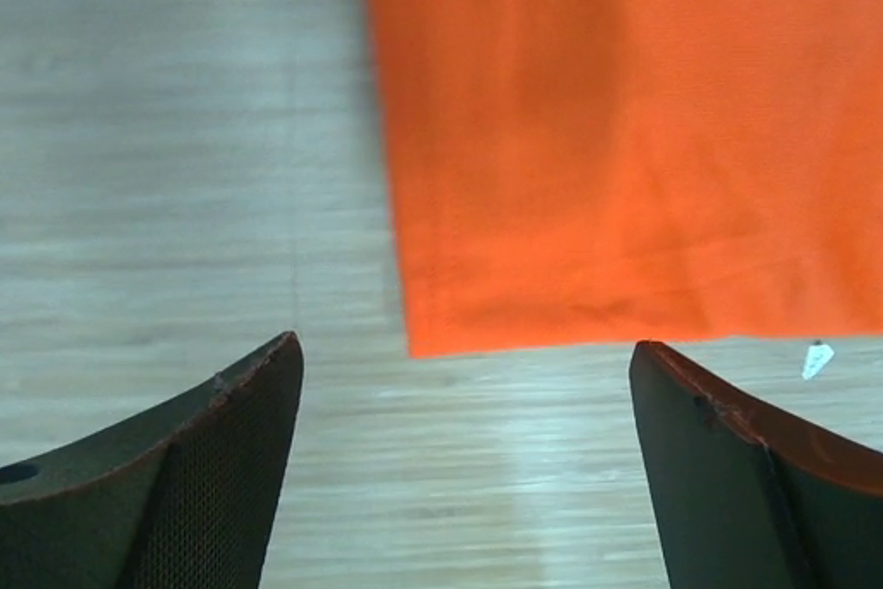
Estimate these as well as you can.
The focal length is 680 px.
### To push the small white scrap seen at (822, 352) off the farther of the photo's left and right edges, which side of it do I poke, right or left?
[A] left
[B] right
B

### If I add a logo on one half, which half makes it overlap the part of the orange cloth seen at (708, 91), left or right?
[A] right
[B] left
A

